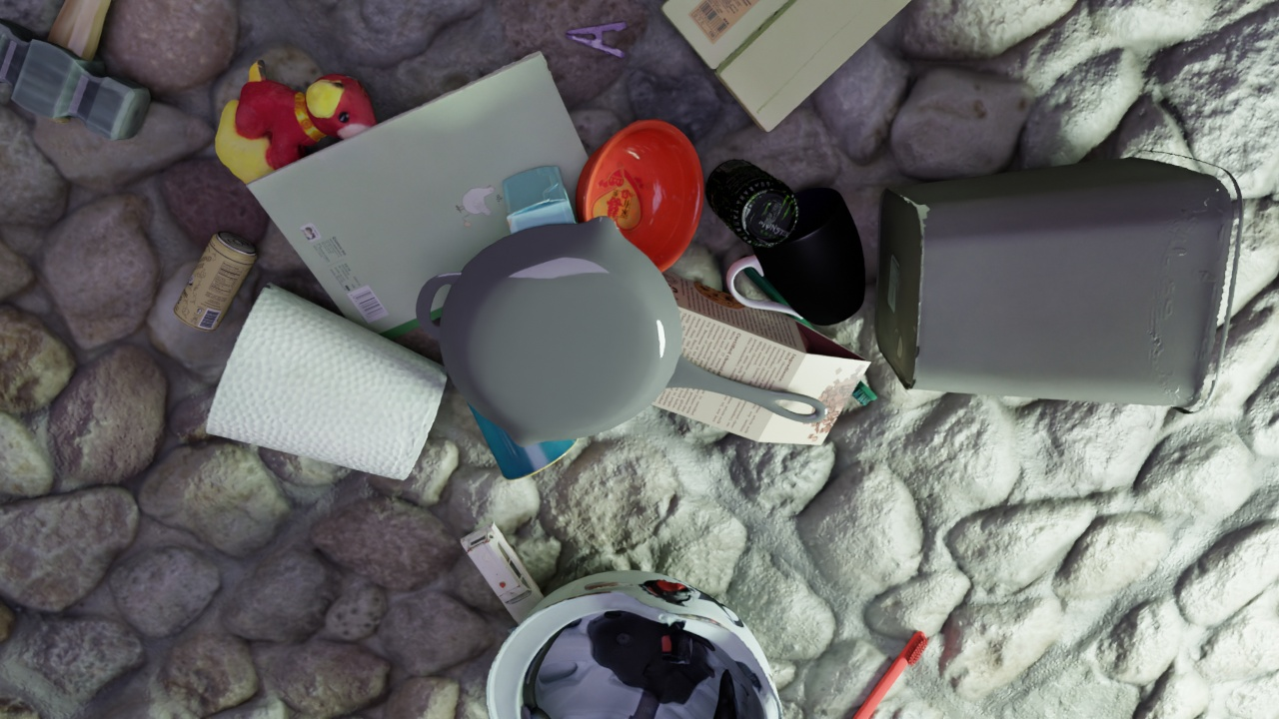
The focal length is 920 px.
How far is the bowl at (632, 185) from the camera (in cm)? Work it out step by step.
Edge pixels: (587, 159), (697, 228)
True span ≈ 10.7 cm
Span in the image = sqrt((697 - 587)^2 + (228 - 159)^2) = 130 px
Depth = focal length * true span / span in the image = 920 * 10.7 / 130 = 75.7 cm
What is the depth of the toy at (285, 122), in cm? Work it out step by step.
Edge pixels: (215, 150), (361, 84)
True span ≈ 12.8 cm
Span in the image = sqrt((361 - 215)^2 + (150 - 84)^2) = 160 px
Depth = focal length * true span / span in the image = 920 * 12.8 / 160 = 73.6 cm
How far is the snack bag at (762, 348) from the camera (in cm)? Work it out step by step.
Edge pixels: (673, 293), (870, 364)
True span ≈ 18.5 cm
Span in the image = sqrt((870 - 673)^2 + (364 - 293)^2) = 209 px
Depth = focal length * true span / span in the image = 920 * 18.5 / 209 = 81.4 cm
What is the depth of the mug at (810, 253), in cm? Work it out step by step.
Edge pixels: (726, 274), (865, 273)
True span ≈ 12.0 cm
Span in the image = sqrt((865 - 726)^2 + (274 - 273)^2) = 139 px
Depth = focal length * true span / span in the image = 920 * 12.0 / 139 = 79.4 cm
